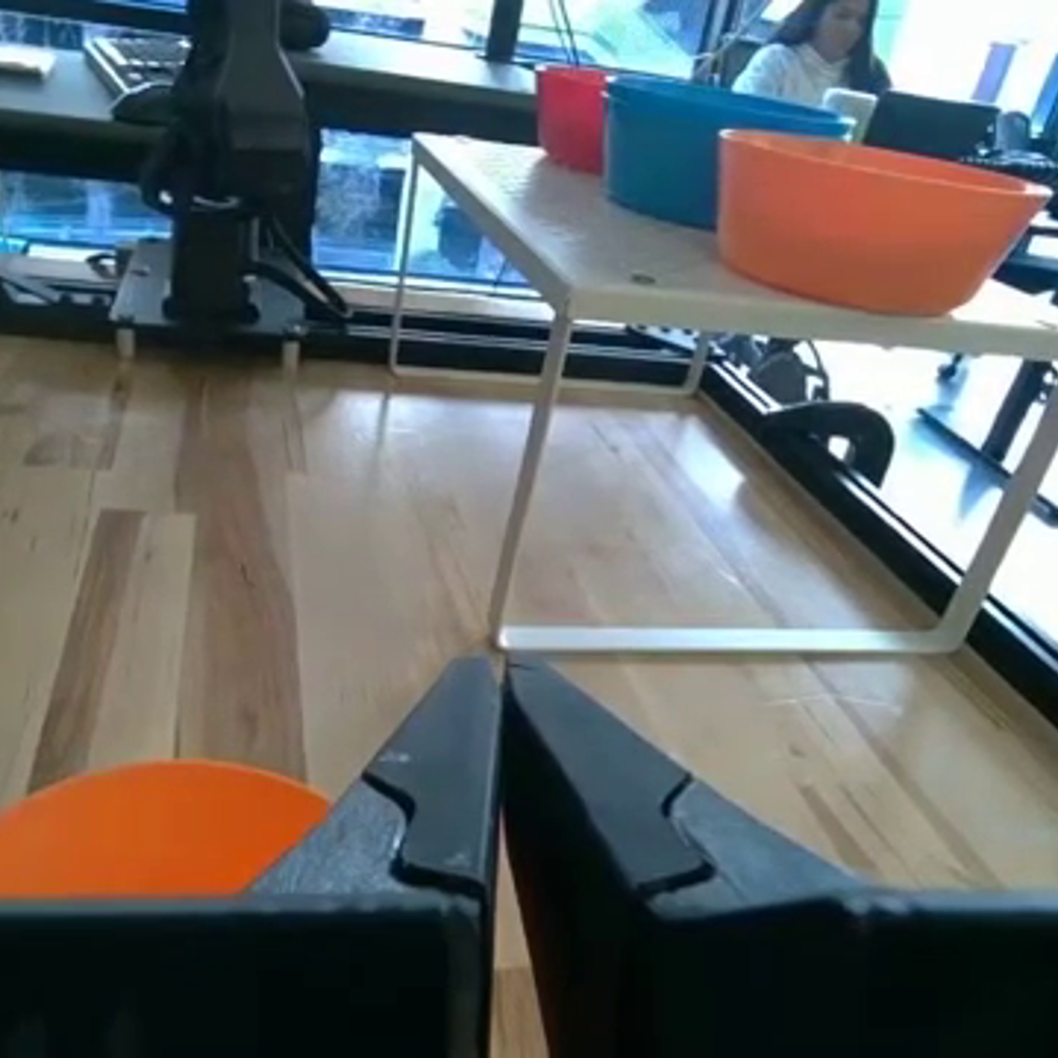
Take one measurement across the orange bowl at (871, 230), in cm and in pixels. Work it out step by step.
Real size: about 10.2 cm
Edge pixels: (722, 201), (1005, 254)
Size in pixels = sqrt((1005 - 722)^2 + (254 - 201)^2) = 288 px
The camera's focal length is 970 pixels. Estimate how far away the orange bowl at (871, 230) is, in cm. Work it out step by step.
Distance from the camera = focal length * real size / size in pixels = 970 * 10.2 / 288 = 34.4 cm
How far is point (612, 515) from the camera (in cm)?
52.0
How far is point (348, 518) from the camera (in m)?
0.476
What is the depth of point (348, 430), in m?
0.568
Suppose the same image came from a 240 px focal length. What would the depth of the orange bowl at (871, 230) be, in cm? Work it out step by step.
Distance from the camera = focal length * real size / size in pixels = 240 * 10.2 / 288 = 8.5 cm
